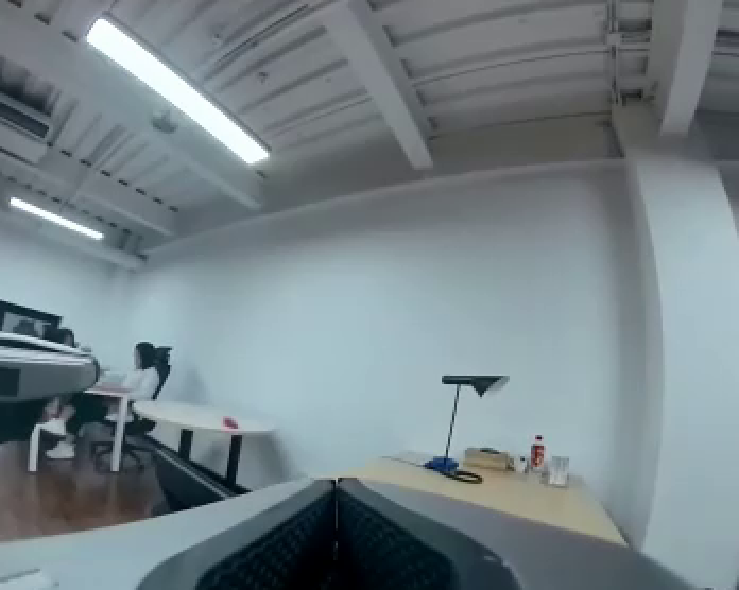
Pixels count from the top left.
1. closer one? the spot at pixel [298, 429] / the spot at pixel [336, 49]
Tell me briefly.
The spot at pixel [336, 49], by the look of it.
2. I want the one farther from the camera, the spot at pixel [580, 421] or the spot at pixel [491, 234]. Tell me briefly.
Looks like the spot at pixel [491, 234].
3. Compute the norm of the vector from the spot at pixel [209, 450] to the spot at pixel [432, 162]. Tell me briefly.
Just about 3.17 m.
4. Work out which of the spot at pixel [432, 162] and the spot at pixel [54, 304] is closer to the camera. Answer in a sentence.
The spot at pixel [432, 162] is nearer.
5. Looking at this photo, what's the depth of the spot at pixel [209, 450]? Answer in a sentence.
It's 2.60 m away.
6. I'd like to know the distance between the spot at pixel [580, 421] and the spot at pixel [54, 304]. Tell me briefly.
Somewhere around 6.31 m.
